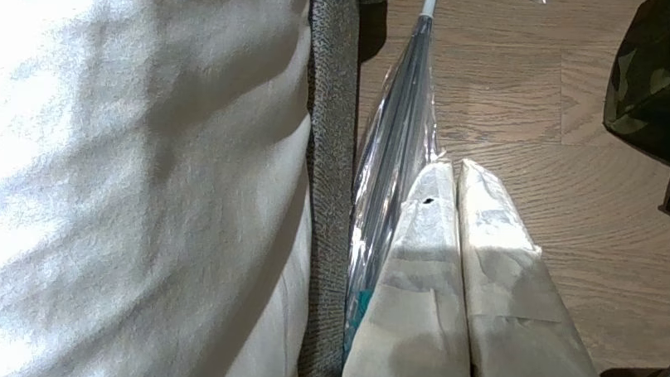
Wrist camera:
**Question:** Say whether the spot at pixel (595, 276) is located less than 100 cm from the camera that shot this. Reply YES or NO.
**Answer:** YES.

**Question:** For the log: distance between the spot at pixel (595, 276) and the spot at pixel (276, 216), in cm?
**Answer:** 52.4

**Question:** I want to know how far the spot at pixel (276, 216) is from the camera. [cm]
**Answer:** 27.9

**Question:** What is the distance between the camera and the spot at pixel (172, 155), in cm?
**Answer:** 19.7

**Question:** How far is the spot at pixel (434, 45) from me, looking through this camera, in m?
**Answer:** 0.734

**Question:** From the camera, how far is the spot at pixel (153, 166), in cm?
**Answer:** 18.4

